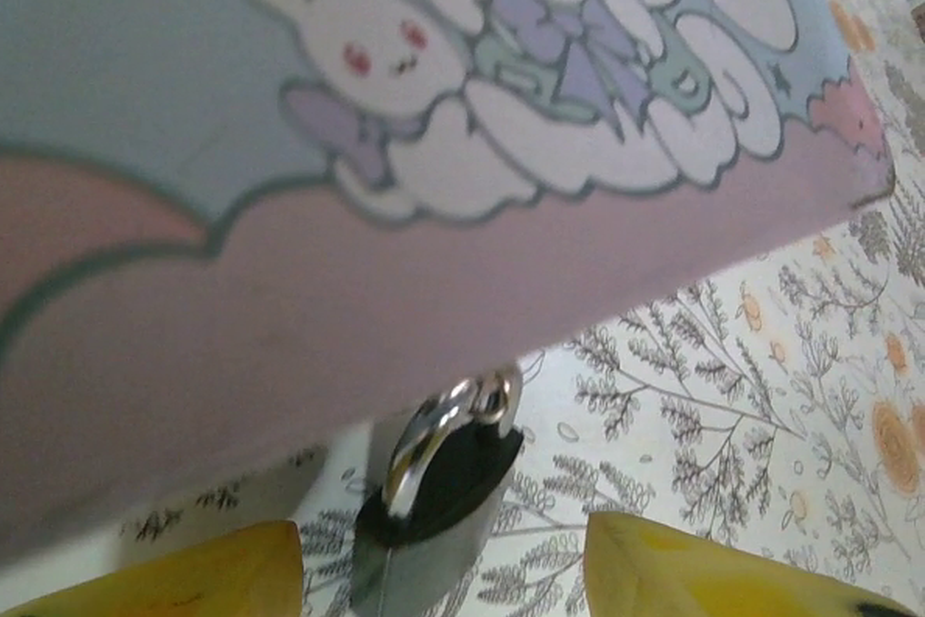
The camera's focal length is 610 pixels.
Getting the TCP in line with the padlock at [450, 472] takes 0.0 in right and 0.4 in up.
